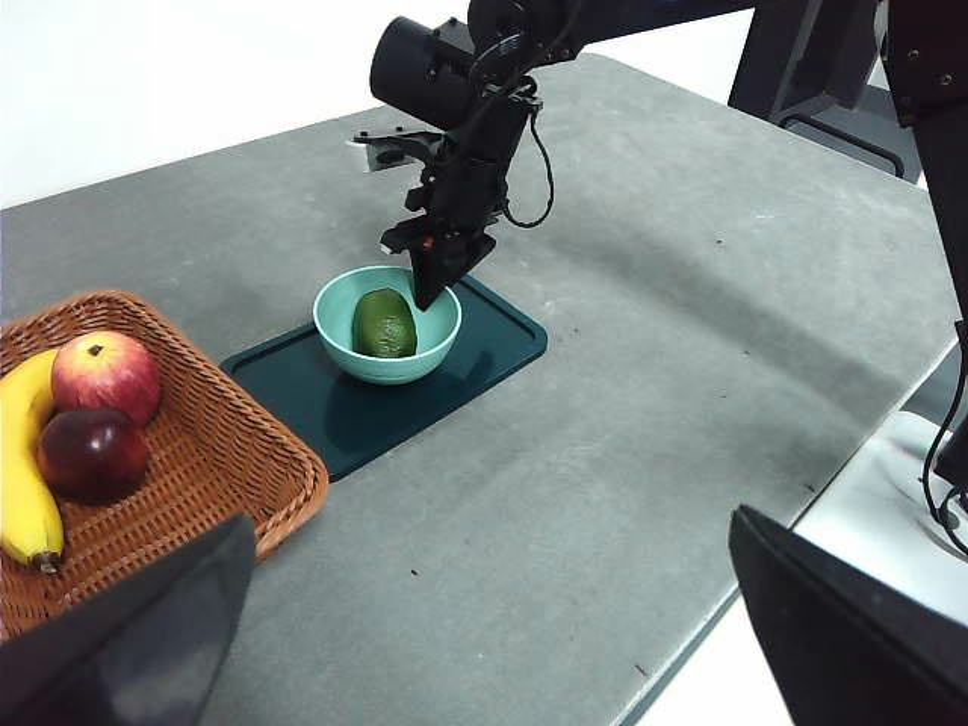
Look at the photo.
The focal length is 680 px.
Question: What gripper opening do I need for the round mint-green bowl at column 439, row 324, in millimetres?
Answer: Approximately 120 millimetres

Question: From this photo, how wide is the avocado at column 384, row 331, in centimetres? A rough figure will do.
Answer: Approximately 5 centimetres

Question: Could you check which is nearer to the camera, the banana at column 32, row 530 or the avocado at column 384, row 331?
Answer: The banana

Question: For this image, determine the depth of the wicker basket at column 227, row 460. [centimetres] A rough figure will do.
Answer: Approximately 50 centimetres

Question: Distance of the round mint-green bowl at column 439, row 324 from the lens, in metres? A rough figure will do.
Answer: Approximately 0.61 metres

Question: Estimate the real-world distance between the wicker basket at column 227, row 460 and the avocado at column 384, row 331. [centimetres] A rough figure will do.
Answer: Approximately 16 centimetres

